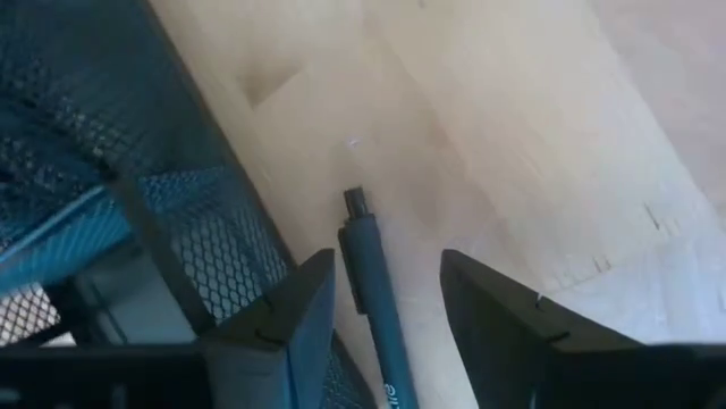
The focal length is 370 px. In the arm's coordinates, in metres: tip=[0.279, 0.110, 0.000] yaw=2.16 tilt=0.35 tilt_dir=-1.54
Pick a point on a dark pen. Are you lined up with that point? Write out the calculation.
Dark pen: pixel (374, 298)
Spot straight below the gripper: (407, 258)
Offset right in the image ≈ -0.009 m
Offset up in the image ≈ -0.011 m
Image right, in the arm's axes = (cos(yaw), sin(yaw)) = (cos(2.16), sin(2.16)) = (-0.556, 0.831)
Image up, in the arm's axes = (-sin(yaw), cos(yaw)) = (-0.831, -0.556)
Move = offset right × image right + offset up × image up = -0.009 × (-0.556, 0.831) + (-0.011) × (-0.831, -0.556) = (0.014, -0.001) m
Target = tip + move = (0.279, 0.110) + (0.014, -0.001) = (0.293, 0.109) m
Distance to move = √(0.014² + (-0.001)²) = 0.014 m
Lined up (within 0.02 m)? 0.014 < 0.02, so yes
